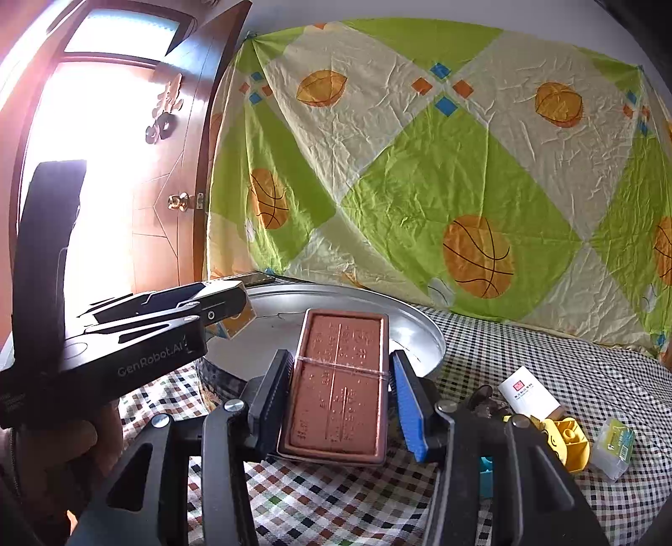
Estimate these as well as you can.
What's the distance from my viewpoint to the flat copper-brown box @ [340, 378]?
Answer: around 10 cm
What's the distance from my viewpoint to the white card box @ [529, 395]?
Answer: around 19 cm
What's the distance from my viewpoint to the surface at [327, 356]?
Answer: around 11 cm
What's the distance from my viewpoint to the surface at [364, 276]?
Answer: around 58 cm
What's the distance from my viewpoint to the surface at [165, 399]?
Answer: around 18 cm
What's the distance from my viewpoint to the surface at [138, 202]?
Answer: around 89 cm
